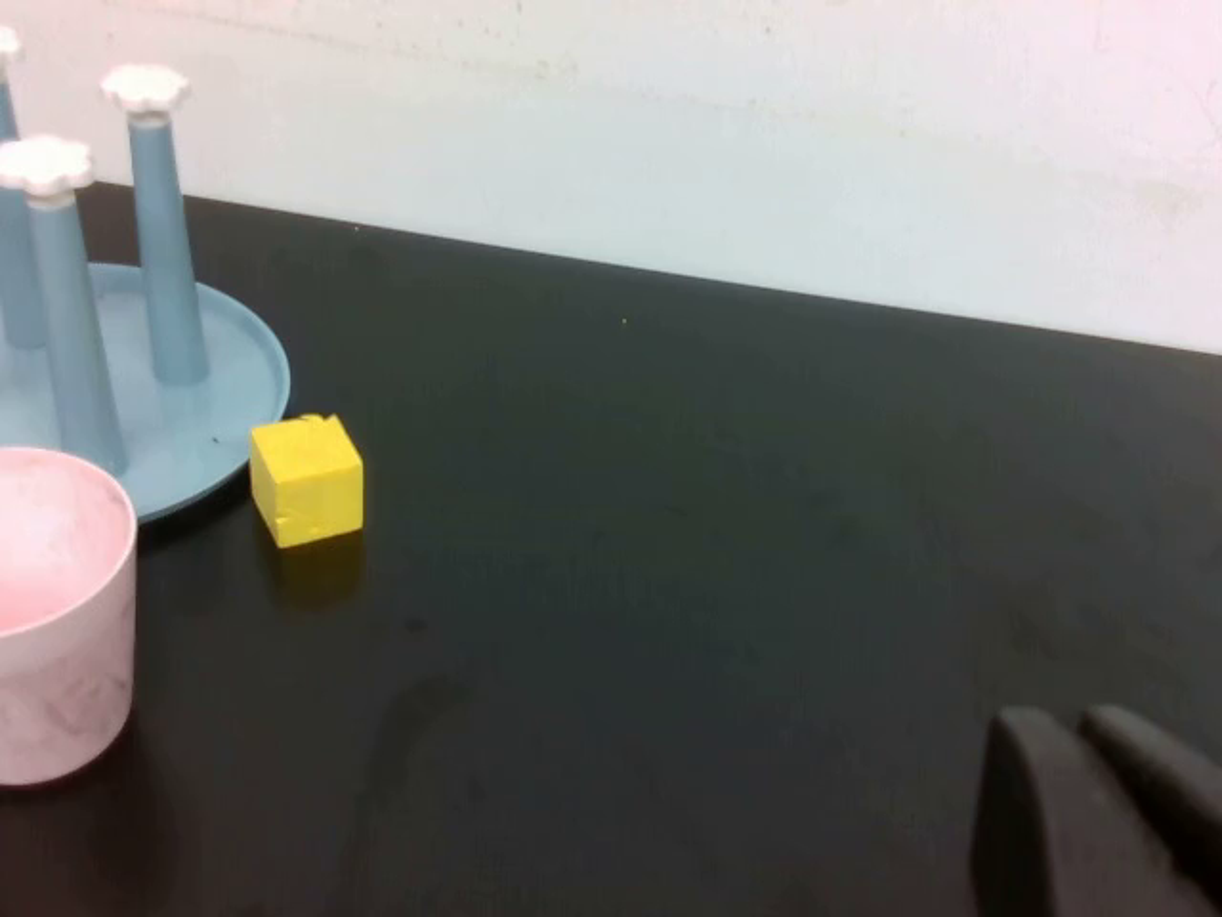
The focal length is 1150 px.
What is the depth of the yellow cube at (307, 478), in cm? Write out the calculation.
True size: about 3.8 cm
Opposite edges: (293, 419), (322, 540)
Size in pixels = sqrt((322 - 293)^2 + (540 - 419)^2) = 124 px
Depth = focal length * true size / size in pixels = 1150 * 3.8 / 124 = 35.2 cm
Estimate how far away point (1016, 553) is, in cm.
38.4
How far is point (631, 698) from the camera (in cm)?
31.5
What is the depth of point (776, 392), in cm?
43.8
